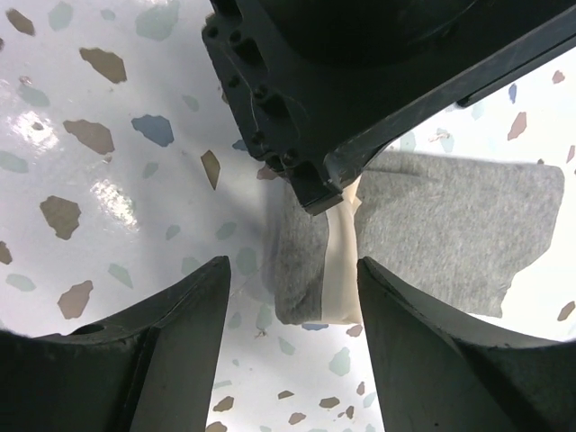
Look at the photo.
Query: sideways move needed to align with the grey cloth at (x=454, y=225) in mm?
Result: right by 103 mm
